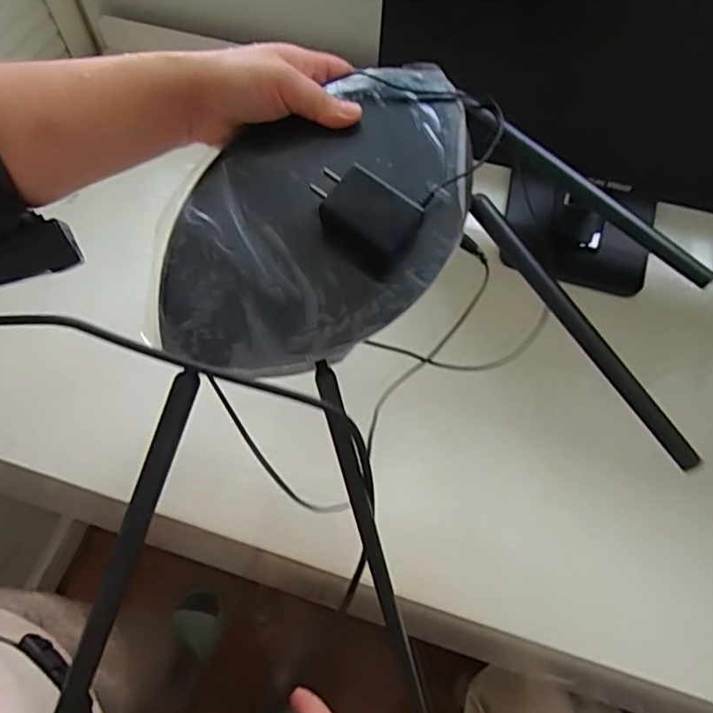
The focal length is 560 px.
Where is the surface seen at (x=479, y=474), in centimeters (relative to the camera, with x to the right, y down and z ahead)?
(11.2, 10.7, 52.7)

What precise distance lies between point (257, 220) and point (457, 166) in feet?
0.413

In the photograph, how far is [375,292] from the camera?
31.8cm

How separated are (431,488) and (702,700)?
0.251 m

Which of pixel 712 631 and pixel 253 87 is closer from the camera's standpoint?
pixel 253 87

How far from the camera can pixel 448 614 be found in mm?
475

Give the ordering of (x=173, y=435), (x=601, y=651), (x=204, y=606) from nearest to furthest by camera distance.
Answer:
(x=173, y=435) < (x=601, y=651) < (x=204, y=606)

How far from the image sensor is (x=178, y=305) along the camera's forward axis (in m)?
0.314

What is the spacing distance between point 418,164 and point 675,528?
16.48 inches

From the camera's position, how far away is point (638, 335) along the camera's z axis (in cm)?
61.0

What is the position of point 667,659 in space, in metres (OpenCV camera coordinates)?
(0.246, 0.239, 0.471)

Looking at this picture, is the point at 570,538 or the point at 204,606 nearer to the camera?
the point at 570,538

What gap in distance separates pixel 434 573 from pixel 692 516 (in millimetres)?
251

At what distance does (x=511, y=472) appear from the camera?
53.2 cm

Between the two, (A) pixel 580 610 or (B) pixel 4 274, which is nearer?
(B) pixel 4 274

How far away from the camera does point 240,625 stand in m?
1.157

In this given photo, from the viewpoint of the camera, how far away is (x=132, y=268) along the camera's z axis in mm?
603

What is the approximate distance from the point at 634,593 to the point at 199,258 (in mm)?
454

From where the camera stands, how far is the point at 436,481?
1.702 feet

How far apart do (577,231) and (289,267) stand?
44.5 centimetres

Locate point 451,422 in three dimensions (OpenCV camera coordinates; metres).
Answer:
(0.088, 0.060, 0.531)

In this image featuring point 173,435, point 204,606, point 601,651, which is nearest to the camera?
point 173,435

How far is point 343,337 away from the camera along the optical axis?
31.0cm
